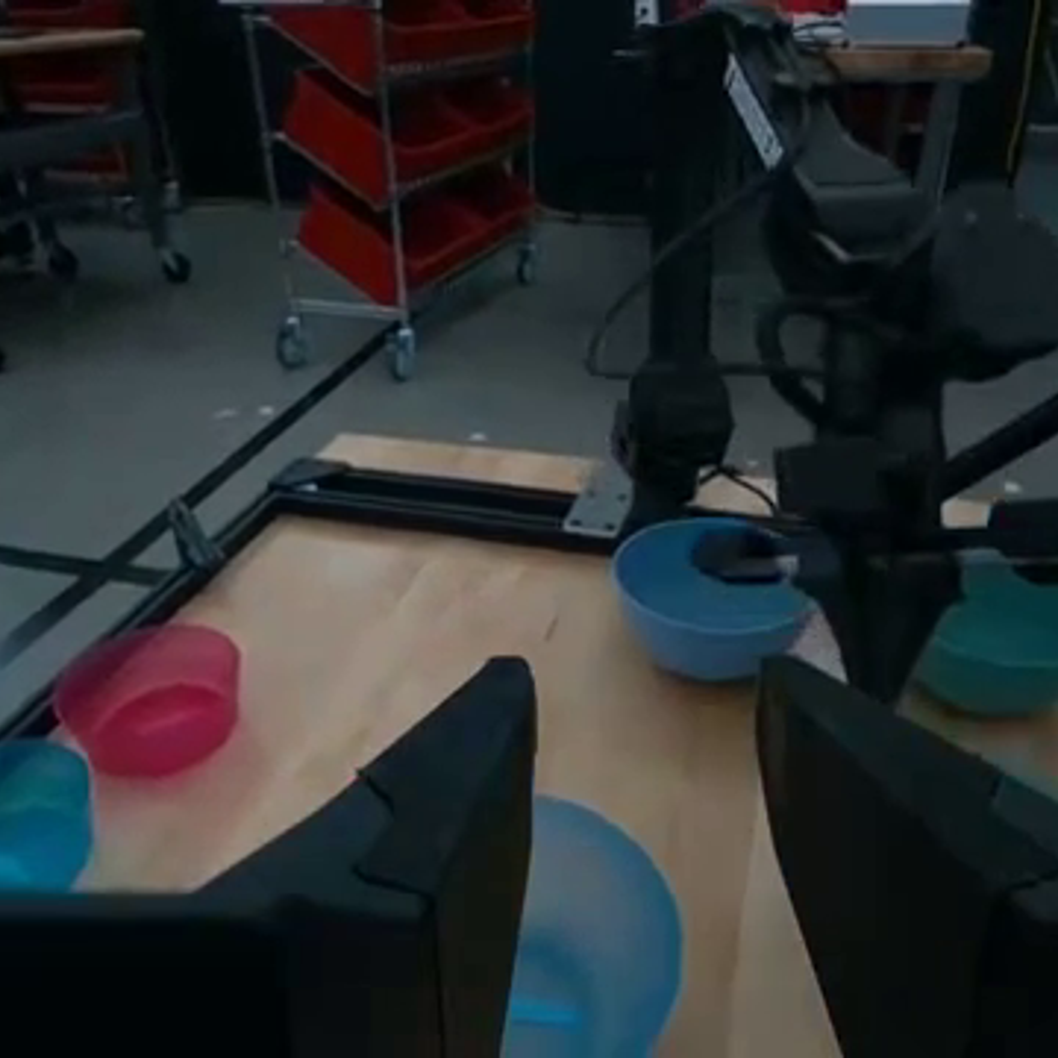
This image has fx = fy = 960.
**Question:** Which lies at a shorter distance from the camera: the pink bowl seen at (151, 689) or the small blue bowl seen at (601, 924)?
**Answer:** The small blue bowl

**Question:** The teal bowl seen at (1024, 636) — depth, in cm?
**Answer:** About 69 centimetres

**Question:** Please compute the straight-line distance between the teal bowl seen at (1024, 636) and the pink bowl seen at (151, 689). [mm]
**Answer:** About 628 millimetres

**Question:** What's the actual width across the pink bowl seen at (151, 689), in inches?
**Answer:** About 4 inches

